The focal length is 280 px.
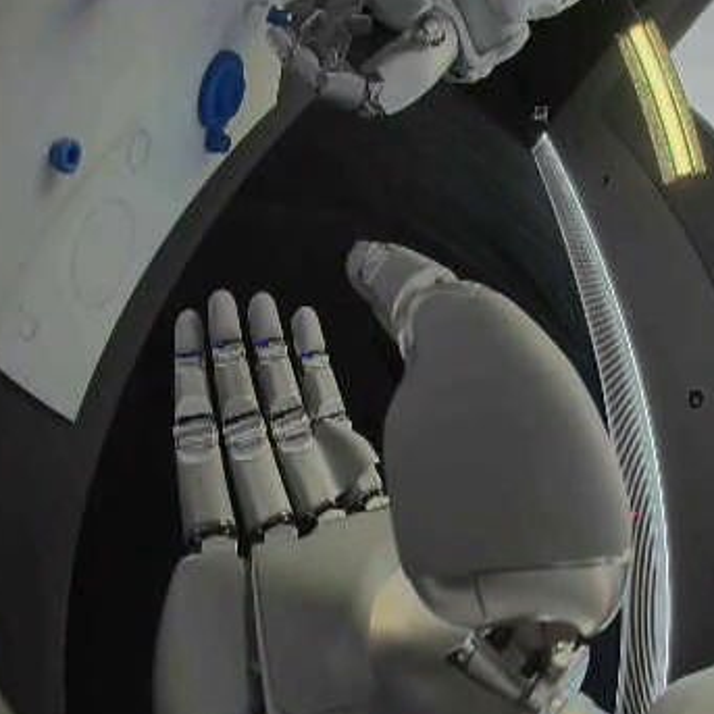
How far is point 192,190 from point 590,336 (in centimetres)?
224.0

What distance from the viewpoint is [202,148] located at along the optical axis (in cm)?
22.4

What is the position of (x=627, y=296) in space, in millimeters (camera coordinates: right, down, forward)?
(1756, -307, 1254)

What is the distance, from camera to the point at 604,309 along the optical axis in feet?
4.705

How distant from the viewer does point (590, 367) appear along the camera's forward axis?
1416 mm

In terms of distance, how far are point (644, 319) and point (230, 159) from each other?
2072 mm

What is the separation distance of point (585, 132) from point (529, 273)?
1.663 metres

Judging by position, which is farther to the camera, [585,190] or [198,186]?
[585,190]

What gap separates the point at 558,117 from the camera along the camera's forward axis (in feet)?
6.738

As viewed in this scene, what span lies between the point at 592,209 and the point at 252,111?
8.307 ft

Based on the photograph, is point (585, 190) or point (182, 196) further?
point (585, 190)

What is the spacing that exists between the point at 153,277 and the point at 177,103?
14.0cm

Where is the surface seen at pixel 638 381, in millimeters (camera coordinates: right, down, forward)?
(1640, 140, 1106)

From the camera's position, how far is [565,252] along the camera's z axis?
1.830 metres

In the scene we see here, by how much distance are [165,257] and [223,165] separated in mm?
126

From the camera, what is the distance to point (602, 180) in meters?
1.503

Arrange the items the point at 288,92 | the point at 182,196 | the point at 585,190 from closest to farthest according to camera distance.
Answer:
the point at 182,196, the point at 288,92, the point at 585,190

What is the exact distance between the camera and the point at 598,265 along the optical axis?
1.527 m

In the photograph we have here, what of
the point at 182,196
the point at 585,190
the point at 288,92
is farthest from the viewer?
the point at 585,190

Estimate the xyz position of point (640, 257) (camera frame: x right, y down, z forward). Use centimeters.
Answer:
(182.9, -51.7, 116.5)

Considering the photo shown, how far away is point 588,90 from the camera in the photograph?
63.50 inches

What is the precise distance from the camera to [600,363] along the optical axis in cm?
140.7
